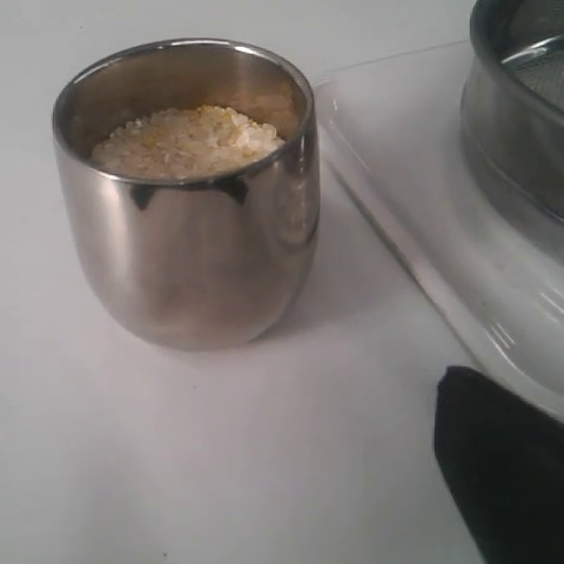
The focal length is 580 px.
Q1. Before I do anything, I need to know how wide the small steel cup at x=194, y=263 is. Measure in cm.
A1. 7.0 centimeters.

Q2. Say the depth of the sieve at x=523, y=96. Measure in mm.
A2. 186 millimeters.

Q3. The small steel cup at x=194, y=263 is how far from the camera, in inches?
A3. 5.8 inches.

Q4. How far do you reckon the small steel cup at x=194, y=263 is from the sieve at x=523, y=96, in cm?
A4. 12.3 centimeters.

